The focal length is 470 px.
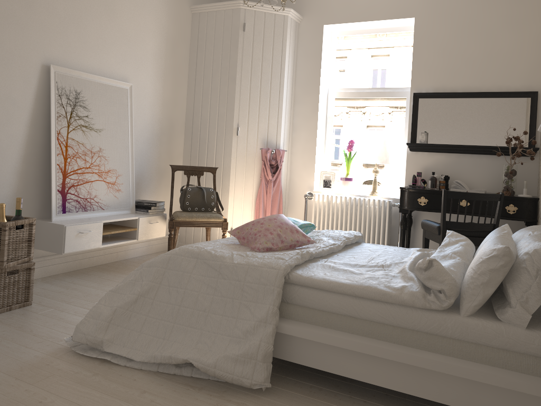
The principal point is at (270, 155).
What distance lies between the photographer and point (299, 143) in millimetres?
5086

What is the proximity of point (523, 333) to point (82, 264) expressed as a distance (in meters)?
3.29

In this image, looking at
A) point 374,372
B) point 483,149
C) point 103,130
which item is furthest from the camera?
point 483,149

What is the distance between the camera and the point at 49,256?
3.57 metres

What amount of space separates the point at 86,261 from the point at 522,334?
10.8 feet

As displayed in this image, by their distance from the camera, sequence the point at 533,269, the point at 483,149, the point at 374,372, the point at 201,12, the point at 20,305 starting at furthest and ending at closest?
the point at 201,12 > the point at 483,149 > the point at 20,305 > the point at 374,372 > the point at 533,269

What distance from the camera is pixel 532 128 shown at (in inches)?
160

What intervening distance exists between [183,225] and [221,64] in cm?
175

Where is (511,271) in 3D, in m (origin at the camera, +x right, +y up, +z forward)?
(0.96, -0.46, 1.86)

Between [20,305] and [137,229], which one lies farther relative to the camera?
[137,229]

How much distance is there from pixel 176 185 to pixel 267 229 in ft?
8.43

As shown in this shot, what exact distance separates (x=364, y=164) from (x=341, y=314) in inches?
123

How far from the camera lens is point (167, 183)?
4791 millimetres

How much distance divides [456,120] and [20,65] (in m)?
3.68

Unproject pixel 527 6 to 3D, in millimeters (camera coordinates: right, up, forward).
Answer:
(2279, 1324, 4133)

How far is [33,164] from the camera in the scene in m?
3.42

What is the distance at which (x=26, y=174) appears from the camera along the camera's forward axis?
3.38 m

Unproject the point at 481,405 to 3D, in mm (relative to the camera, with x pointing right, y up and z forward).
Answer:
(777, -917, 1717)

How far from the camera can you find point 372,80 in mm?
5040

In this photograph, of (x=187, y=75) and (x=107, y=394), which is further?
(x=187, y=75)

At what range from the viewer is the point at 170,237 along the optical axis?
13.1 ft

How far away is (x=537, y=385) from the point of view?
1.61 metres
